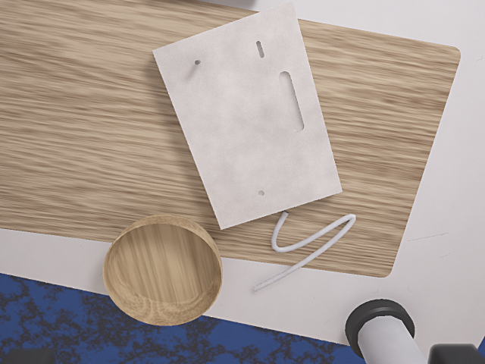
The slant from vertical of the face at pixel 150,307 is 12°.
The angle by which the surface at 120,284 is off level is 77°.
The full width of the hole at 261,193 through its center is 0.3 in.
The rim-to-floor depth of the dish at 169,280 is 1.4 in.
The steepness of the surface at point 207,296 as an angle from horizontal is 80°.
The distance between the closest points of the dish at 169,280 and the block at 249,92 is 0.6 in.
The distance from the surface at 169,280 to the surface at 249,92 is 10.3 in.
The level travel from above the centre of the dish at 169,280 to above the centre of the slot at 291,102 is 9.8 in.
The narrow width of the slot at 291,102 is 0.5 in.
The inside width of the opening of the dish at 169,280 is 5.4 in.
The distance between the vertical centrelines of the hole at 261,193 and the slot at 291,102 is 4.2 in.
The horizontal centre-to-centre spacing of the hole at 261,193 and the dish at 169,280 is 5.9 in.
